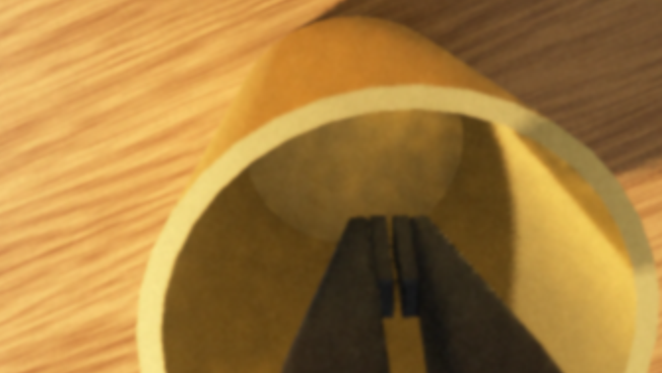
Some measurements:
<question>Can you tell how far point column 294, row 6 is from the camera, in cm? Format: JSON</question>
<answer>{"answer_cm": 20.4}</answer>
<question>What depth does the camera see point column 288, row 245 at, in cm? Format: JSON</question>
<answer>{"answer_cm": 21.1}</answer>
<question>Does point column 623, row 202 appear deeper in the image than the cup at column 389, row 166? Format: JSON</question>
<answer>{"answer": false}</answer>
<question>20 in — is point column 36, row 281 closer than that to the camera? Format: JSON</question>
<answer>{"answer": true}</answer>
